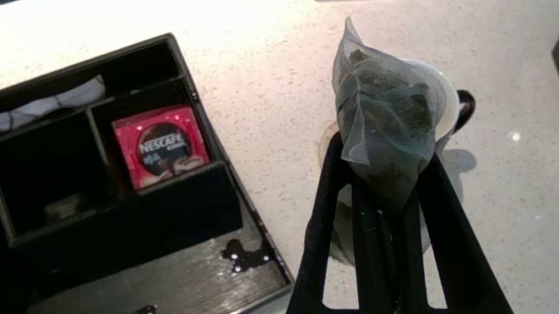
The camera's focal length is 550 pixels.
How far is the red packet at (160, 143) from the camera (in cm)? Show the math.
Physical span ≈ 6.5 cm
Edge pixels: (124, 156), (199, 130)
Span in pixels = √((199 - 124)² + (156 - 130)²) = 79 px
Depth = focal length · physical span / span in pixels = 550 · 6.5 / 79 = 45.3 cm
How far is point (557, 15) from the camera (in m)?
0.636
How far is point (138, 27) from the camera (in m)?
0.593
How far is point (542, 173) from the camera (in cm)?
52.2
